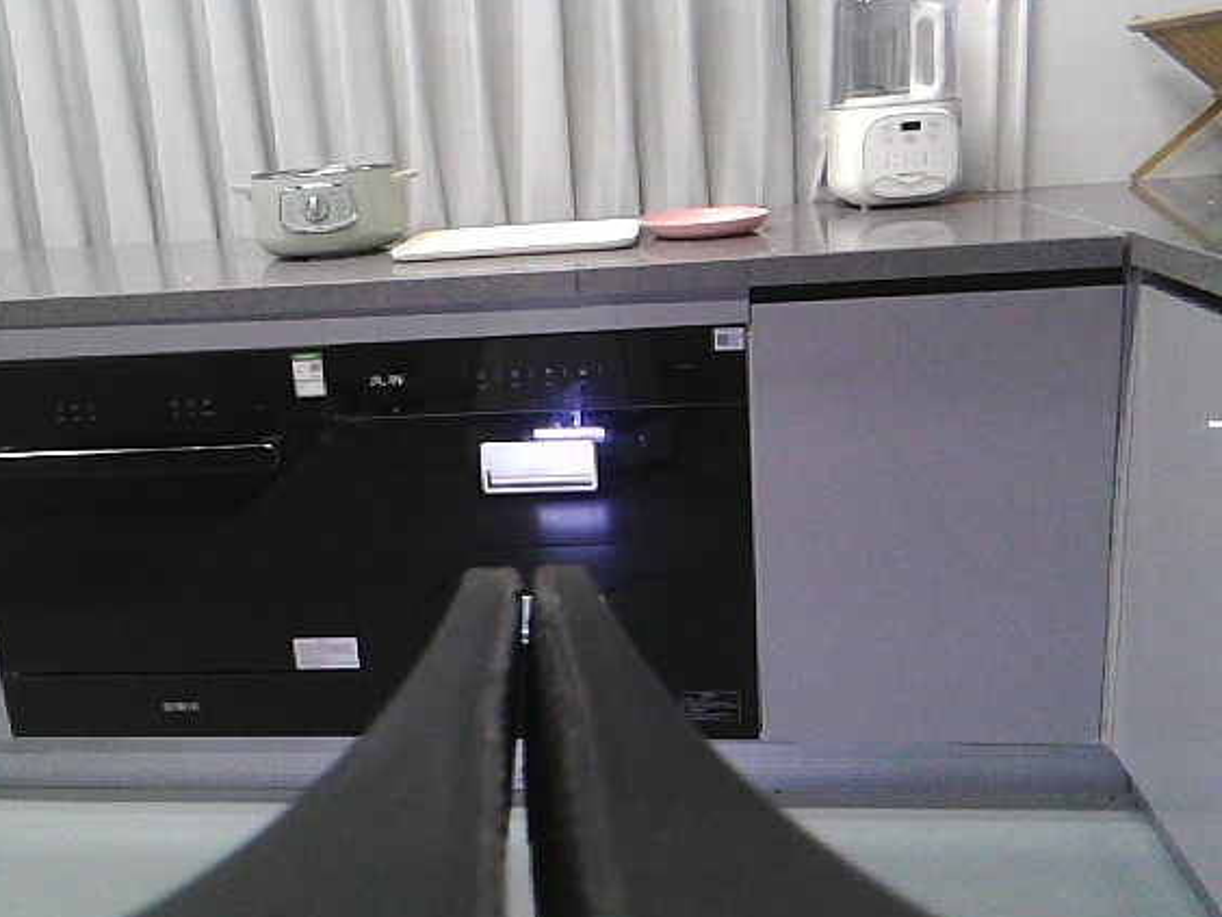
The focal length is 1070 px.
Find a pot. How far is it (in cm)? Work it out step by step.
Position in the image: (323, 211)
Edge pixels: (254, 215), (405, 205)
Size in the image = √((405 − 254)² + (215 − 205)²) = 151 px
Actual size ≈ 24.3 cm
Depth = focal length × actual size ÷ size in the image = 1070 × 24.3 ÷ 151 = 172.2 cm
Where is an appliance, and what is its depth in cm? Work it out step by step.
Position in the image: (898, 109)
Edge pixels: (833, 89), (956, 89)
Size in the image = 956 − 833 = 123 px
Actual size ≈ 21.6 cm
Depth = focal length × actual size ÷ size in the image = 1070 × 21.6 ÷ 123 = 187.9 cm
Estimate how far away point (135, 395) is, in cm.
157.6
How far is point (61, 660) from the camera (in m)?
1.711
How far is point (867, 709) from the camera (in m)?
1.572
